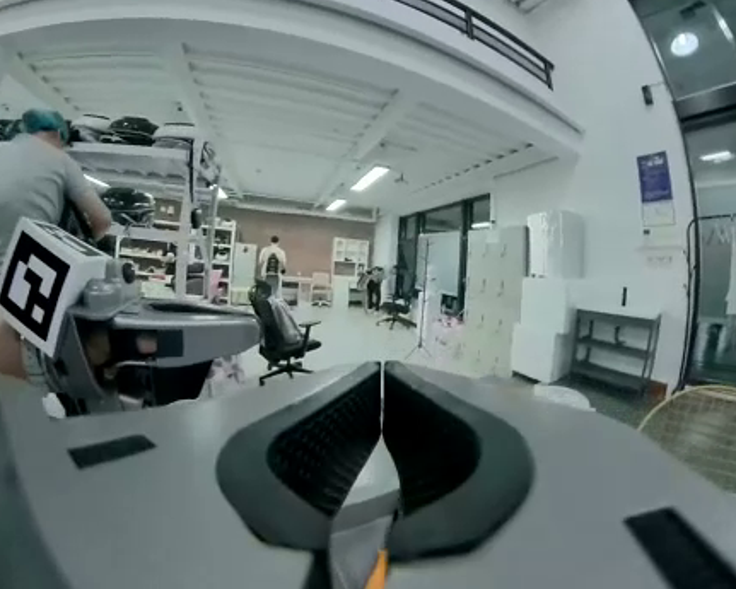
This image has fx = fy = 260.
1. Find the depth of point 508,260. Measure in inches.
102.6 inches
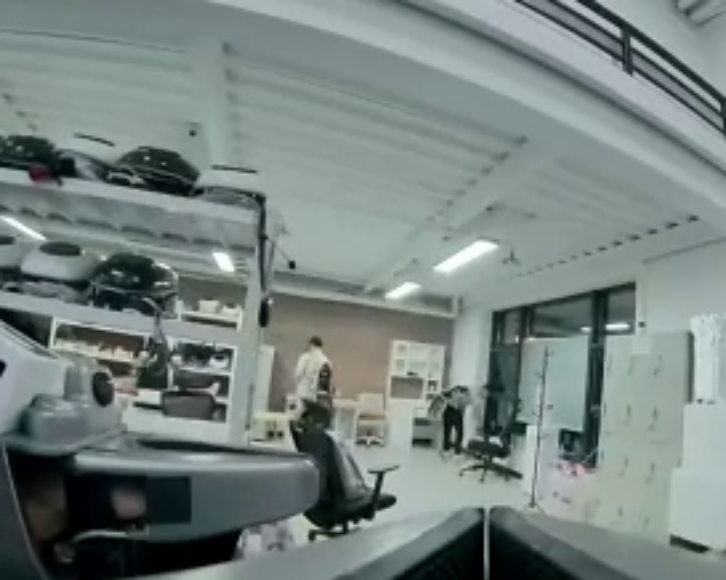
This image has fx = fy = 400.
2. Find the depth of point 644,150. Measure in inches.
71.4 inches
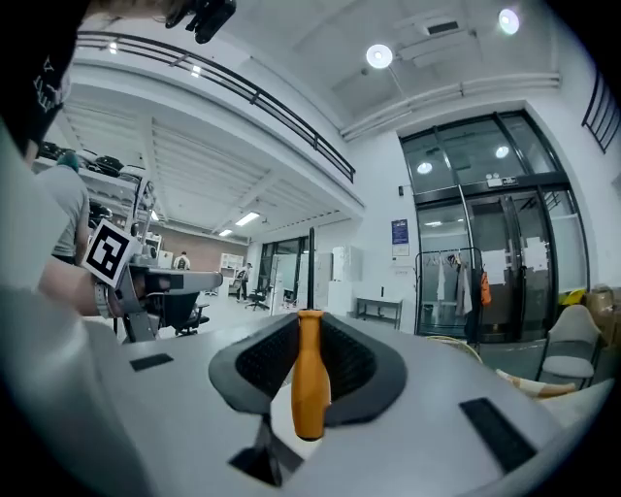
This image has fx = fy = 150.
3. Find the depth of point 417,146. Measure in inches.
101.2 inches
